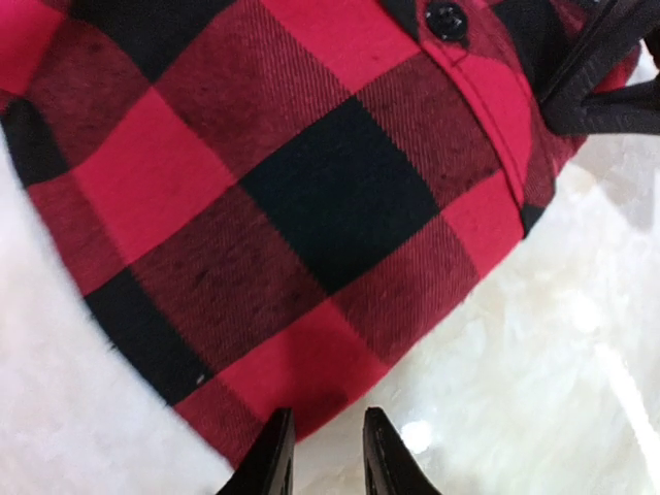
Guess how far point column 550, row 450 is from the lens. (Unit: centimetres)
It's 11.0 centimetres away.
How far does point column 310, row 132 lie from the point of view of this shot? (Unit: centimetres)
8.8 centimetres, roughly.
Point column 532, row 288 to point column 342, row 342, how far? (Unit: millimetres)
Somewhere around 79 millimetres.
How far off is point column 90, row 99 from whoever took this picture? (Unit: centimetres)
It's 8.9 centimetres away.
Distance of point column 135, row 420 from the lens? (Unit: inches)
The camera is 4.1 inches from point column 135, row 420.
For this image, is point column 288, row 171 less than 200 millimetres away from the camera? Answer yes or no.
yes
